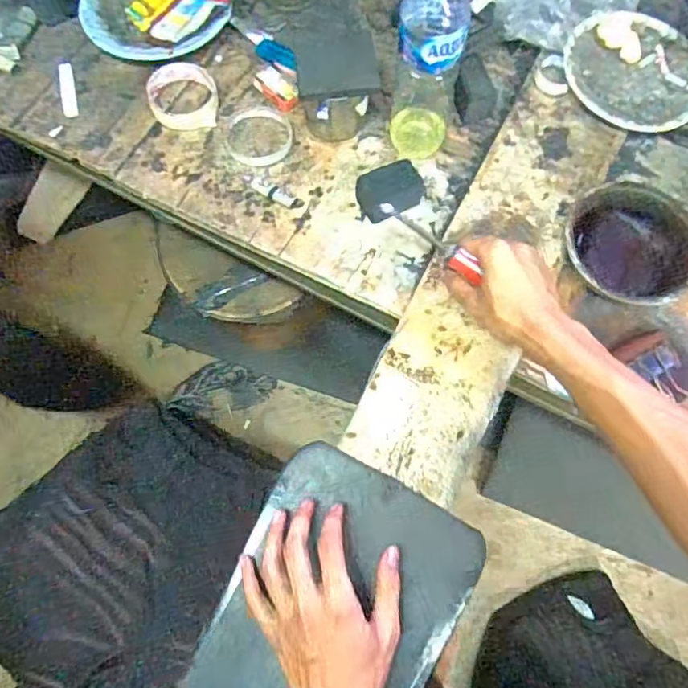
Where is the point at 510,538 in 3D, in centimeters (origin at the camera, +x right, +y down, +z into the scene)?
(39.0, 45.4, 125.2)

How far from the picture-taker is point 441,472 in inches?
20.25

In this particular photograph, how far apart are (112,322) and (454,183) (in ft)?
3.610

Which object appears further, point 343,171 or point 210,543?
point 210,543

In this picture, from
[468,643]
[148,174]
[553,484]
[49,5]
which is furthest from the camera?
[553,484]

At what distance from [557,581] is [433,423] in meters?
0.950

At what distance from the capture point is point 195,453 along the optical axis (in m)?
0.792

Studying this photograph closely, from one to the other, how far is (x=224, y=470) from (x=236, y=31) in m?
0.617

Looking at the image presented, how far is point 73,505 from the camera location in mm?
717

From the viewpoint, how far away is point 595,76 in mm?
657

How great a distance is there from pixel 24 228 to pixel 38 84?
849mm

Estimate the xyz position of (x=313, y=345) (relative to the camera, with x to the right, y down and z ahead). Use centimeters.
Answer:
(-8.2, 0.3, 141.3)

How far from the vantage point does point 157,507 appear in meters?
0.740

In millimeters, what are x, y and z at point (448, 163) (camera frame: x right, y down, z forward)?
(127, -219, 648)

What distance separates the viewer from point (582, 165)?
62.7 cm

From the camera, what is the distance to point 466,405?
530mm

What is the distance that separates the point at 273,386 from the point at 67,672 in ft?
2.591

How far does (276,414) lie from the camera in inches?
54.83

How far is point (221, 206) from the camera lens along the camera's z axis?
0.629 meters

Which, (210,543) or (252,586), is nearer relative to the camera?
(252,586)

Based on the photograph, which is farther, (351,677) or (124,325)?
(124,325)

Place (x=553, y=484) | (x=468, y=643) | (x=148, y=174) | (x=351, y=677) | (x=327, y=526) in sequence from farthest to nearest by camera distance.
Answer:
(x=553, y=484)
(x=468, y=643)
(x=148, y=174)
(x=327, y=526)
(x=351, y=677)

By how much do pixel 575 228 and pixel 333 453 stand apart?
351 mm
